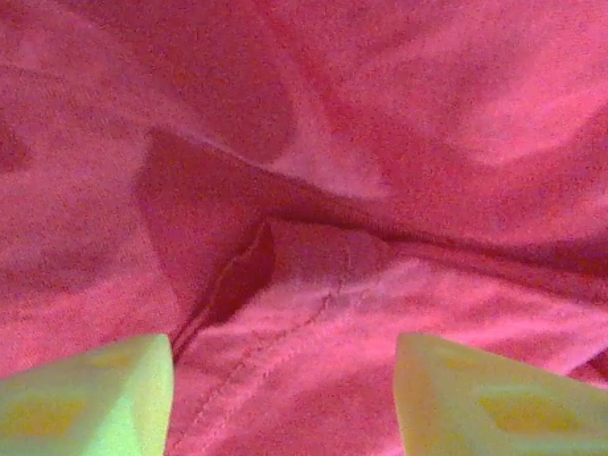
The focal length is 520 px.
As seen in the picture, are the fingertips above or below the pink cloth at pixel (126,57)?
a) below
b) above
a)
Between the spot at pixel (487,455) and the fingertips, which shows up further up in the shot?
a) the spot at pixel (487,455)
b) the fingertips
b)
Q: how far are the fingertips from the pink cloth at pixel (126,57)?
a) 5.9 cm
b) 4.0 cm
a)
